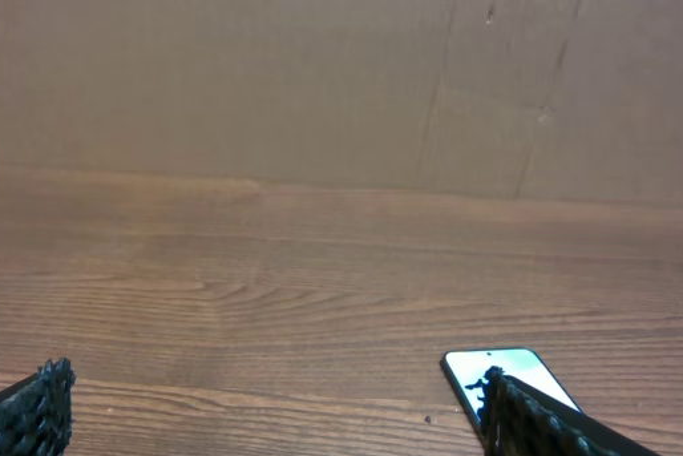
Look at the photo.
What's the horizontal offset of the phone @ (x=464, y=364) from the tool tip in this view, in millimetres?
136 millimetres to the right.
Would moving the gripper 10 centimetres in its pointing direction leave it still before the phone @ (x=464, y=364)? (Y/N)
Y.
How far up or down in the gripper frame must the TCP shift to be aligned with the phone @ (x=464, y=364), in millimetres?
152 millimetres down.
